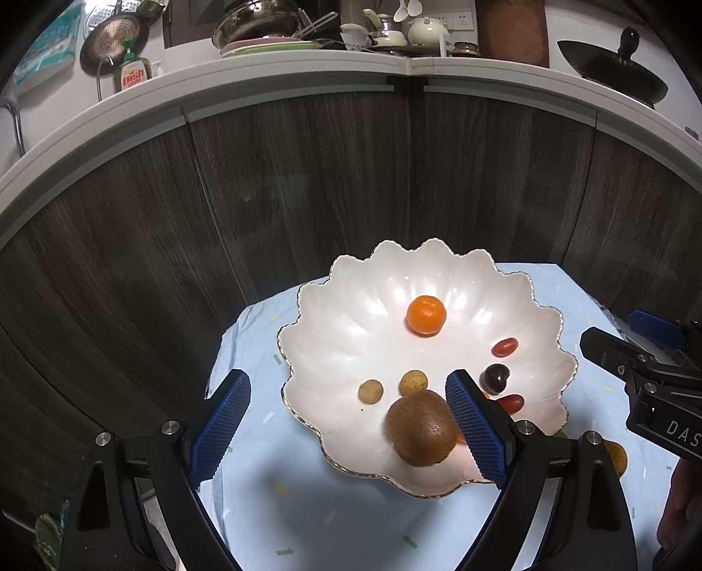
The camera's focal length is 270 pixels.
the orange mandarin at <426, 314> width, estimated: 4.3 cm
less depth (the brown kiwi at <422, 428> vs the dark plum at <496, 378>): The brown kiwi
